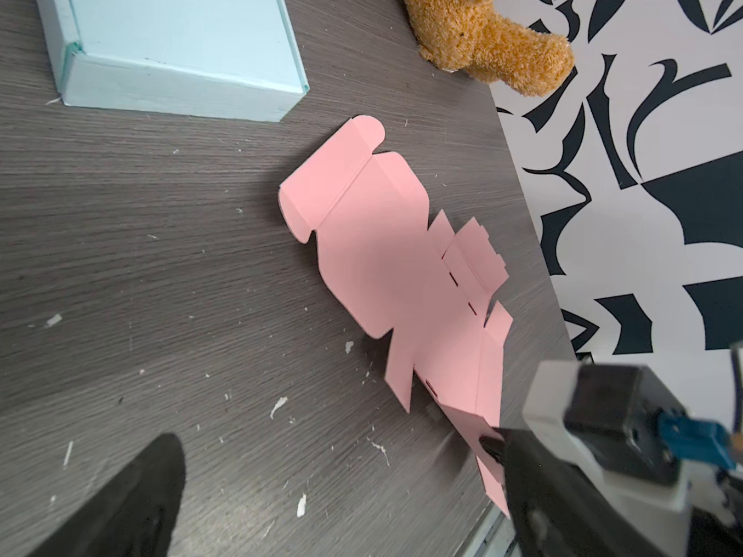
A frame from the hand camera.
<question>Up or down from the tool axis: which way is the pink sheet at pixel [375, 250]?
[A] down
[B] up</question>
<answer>[A]</answer>
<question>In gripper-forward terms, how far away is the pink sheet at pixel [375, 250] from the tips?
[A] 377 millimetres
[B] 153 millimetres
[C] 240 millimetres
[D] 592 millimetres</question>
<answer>[C]</answer>
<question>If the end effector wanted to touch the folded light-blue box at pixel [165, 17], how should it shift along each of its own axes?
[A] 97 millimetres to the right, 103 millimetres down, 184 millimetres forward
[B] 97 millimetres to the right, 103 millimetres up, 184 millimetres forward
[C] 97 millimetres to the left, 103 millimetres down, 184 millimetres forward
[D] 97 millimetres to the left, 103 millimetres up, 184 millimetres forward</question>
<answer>[D]</answer>
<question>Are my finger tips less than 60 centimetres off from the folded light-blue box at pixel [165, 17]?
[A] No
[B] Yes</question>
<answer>[B]</answer>
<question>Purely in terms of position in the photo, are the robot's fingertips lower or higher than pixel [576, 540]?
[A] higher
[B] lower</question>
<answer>[A]</answer>
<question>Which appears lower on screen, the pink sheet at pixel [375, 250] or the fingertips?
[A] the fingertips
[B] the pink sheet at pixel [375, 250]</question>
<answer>[A]</answer>
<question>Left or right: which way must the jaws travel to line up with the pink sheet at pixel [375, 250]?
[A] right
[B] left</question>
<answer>[A]</answer>
